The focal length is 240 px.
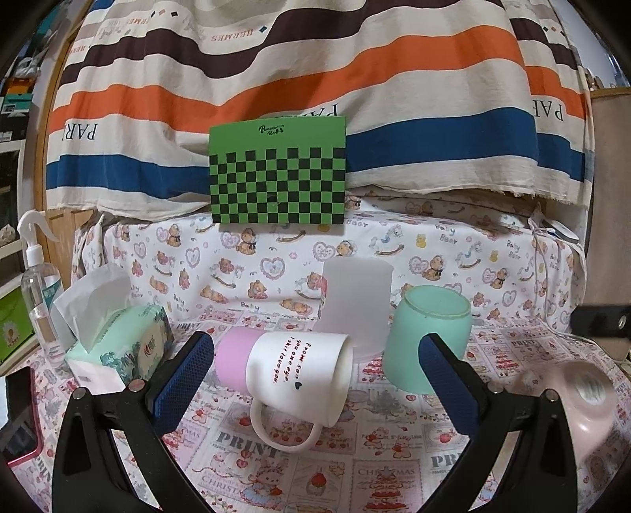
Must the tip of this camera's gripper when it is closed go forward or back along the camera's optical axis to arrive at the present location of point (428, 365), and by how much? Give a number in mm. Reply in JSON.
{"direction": "back", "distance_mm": 36}

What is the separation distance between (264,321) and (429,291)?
0.752 feet

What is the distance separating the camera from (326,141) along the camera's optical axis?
0.830ft

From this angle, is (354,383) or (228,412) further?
(354,383)

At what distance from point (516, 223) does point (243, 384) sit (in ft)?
1.763

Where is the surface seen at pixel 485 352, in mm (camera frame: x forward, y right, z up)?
(249, 230, -120)

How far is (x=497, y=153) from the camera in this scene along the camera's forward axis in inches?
8.48

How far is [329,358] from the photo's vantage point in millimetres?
159

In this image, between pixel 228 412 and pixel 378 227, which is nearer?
pixel 228 412

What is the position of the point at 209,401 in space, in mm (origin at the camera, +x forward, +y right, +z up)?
(189, -101, -132)

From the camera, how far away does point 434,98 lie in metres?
0.250

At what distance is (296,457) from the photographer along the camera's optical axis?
14.3cm

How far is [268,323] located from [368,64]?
423mm

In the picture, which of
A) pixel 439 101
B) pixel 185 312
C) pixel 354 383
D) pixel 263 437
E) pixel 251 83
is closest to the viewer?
pixel 263 437

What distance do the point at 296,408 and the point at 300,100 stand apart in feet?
1.377

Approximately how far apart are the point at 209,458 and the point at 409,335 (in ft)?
0.671

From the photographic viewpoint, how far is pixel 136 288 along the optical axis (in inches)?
14.94

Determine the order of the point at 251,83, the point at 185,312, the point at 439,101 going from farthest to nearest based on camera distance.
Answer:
the point at 185,312 > the point at 251,83 > the point at 439,101

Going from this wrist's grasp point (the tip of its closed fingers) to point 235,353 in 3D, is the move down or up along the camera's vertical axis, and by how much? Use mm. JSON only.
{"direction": "down", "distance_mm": 40}

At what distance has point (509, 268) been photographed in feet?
0.969

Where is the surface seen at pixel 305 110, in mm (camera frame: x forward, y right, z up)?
(355, -14, 261)

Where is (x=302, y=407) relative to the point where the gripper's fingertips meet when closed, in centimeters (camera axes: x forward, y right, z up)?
(2.1, -0.8, -6.8)

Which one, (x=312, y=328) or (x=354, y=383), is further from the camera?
(x=312, y=328)

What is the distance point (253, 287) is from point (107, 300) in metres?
0.207

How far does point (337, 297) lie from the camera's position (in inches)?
9.94

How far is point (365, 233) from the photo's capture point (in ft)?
1.011

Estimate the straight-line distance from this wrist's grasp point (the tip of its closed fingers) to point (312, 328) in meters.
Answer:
0.203
